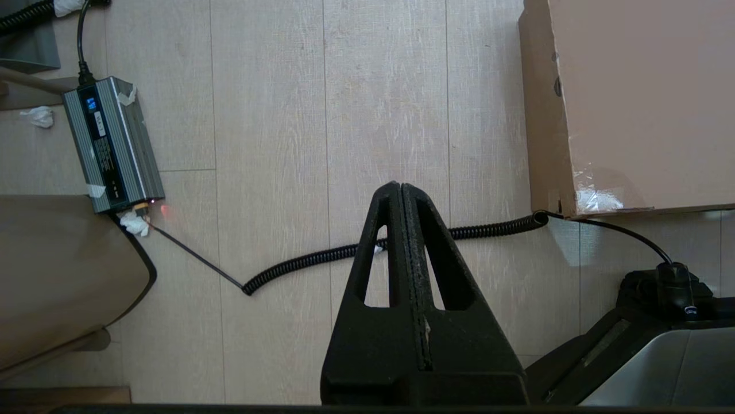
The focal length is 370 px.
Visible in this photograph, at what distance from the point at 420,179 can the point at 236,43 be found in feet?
1.333

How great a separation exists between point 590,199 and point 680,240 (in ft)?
0.943

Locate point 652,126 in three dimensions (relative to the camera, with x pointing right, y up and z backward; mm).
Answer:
(344, 105, -445)

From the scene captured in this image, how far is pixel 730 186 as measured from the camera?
0.432m

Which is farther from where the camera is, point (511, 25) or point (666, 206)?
point (511, 25)

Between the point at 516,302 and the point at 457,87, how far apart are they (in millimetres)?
377

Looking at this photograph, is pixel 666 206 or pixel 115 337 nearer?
pixel 666 206

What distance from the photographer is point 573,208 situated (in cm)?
44.7

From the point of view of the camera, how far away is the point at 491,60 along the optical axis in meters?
0.618

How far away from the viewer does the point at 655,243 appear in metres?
0.594

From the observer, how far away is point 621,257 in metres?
0.603

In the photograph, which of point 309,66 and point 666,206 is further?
point 309,66

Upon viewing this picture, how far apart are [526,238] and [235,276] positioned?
52.4cm

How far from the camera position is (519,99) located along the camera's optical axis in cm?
61.5

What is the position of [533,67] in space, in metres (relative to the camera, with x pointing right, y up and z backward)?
(0.248, 0.218, -0.556)

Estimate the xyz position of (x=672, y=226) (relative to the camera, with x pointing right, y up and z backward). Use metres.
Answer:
(0.489, -0.022, -0.591)

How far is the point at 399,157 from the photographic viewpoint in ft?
2.107

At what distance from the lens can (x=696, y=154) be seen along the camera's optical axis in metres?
0.437

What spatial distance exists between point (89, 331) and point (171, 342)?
13.8cm

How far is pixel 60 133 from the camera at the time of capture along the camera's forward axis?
0.715m

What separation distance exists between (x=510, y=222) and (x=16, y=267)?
719mm
